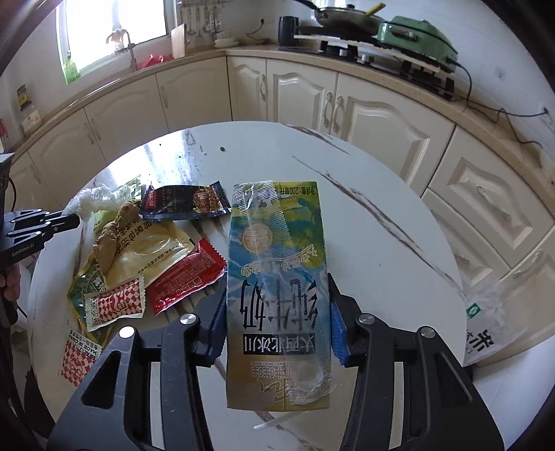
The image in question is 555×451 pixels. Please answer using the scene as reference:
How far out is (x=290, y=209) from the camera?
0.11 m

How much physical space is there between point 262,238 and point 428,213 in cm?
24.5

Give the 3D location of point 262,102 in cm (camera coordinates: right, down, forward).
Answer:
(-6.5, -64.0, 99.9)

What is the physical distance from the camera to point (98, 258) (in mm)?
158

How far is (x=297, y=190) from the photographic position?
0.380 feet

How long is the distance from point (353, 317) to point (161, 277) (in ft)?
0.52

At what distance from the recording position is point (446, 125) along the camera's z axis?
1.266ft

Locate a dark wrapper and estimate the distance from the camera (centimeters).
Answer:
[184, 203], 21.7 centimeters

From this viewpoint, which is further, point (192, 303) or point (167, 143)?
point (167, 143)

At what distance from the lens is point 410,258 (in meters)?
0.19

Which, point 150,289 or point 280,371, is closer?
point 280,371

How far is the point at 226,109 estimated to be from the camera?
50.56 inches

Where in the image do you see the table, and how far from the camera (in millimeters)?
[381, 277], 180 millimeters

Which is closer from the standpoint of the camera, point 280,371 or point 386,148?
point 280,371

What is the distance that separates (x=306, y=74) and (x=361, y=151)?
582 millimetres

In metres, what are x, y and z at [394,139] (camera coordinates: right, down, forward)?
(0.372, -0.264, 0.556)

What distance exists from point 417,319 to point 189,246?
21.9 centimetres

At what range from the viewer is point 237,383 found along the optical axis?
0.07 m

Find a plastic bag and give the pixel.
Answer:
(489,323)

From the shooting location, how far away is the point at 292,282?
98 mm
